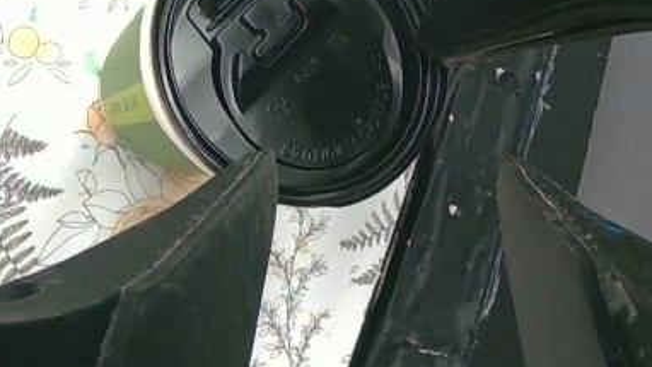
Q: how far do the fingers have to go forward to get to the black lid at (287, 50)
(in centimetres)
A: Around 5.7 centimetres forward.
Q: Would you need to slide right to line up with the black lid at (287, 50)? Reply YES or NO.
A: NO
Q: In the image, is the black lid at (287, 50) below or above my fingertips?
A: The black lid at (287, 50) appears above the fingertips in the image.
